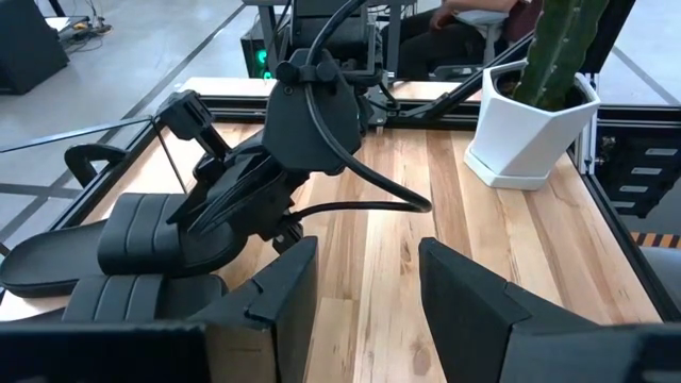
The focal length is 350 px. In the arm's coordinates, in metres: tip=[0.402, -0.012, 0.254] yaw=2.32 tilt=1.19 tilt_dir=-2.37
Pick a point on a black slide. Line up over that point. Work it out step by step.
Black slide: pixel (129, 245)
Spot straight below the gripper: below the picture
Offset right in the picture ≈ -0.221 m
Offset up in the picture ≈ 0.140 m
Picture right, in the arm's axes = (cos(yaw), sin(yaw)) = (cos(2.32), sin(2.32)) = (-0.681, 0.732)
Picture up, in the arm's axes = (-sin(yaw), cos(yaw)) = (-0.732, -0.681)
Move = offset right · picture right + offset up · picture up = -0.221 · (-0.681, 0.732) + 0.140 · (-0.732, -0.681) = (0.048, -0.257) m
Target = tip + move = (0.402, -0.012) + (0.048, -0.257) = (0.450, -0.269) m
Length of the move = √(0.048² + (-0.257)²) = 0.261 m
Already lined up (within 0.02 m)? 0.261 ≥ 0.02, so no
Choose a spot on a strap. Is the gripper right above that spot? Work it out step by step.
Strap: pixel (117, 298)
Spot straight below the gripper: below the picture
Offset right in the picture ≈ -0.209 m
Offset up in the picture ≈ 0.087 m
Picture right, in the arm's axes = (cos(yaw), sin(yaw)) = (cos(2.32), sin(2.32)) = (-0.681, 0.732)
Picture up, in the arm's axes = (-sin(yaw), cos(yaw)) = (-0.732, -0.681)
Move = offset right · picture right + offset up · picture up = -0.209 · (-0.681, 0.732) + 0.087 · (-0.732, -0.681) = (0.079, -0.212) m
Target = tip + move = (0.402, -0.012) + (0.079, -0.212) = (0.481, -0.224) m
Length of the move = √(0.079² + (-0.212)²) = 0.226 m
Lined up (within 0.02 m)? 0.226 ≥ 0.02, so no
